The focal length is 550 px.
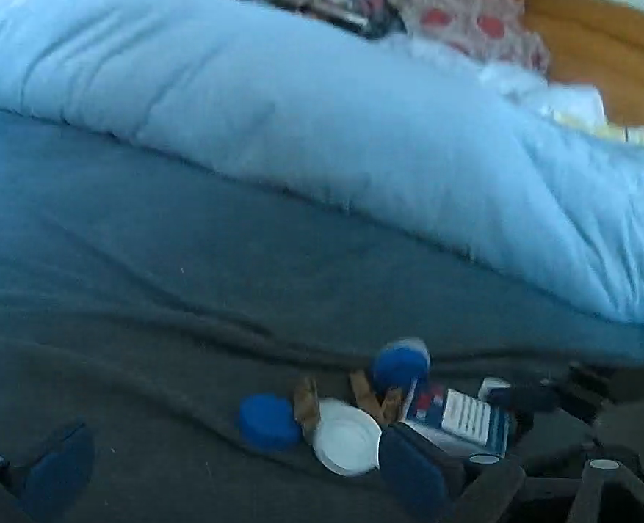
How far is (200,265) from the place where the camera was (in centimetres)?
45.8

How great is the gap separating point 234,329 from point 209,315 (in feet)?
0.113

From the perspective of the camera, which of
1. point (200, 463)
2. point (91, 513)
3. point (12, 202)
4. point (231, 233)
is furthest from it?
point (231, 233)

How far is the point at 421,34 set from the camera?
4.577 ft

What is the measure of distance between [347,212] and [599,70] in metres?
1.053

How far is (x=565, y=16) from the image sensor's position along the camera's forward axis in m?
1.386

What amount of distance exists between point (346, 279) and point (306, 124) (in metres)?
0.217

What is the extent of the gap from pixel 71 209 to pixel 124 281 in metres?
0.120

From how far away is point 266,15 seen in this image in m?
0.693

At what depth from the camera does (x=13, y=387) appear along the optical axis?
0.249 meters

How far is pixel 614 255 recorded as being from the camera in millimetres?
660

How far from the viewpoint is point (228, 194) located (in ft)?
2.017

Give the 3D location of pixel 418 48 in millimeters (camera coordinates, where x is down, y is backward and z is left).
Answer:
(-529, -1282, -251)

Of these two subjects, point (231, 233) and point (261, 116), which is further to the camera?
point (261, 116)

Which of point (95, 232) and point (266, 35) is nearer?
point (95, 232)

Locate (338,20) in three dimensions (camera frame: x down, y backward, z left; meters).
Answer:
(-0.736, -1.564, -0.070)

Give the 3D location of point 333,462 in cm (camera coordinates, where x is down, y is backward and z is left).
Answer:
(11.3, -29.6, -0.8)

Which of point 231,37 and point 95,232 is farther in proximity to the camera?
point 231,37

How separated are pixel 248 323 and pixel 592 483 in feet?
1.112

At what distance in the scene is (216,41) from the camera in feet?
2.121

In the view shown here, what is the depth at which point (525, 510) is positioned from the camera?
0.266 feet

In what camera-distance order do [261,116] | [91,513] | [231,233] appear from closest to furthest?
1. [91,513]
2. [231,233]
3. [261,116]

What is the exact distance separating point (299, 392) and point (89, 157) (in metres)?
0.399
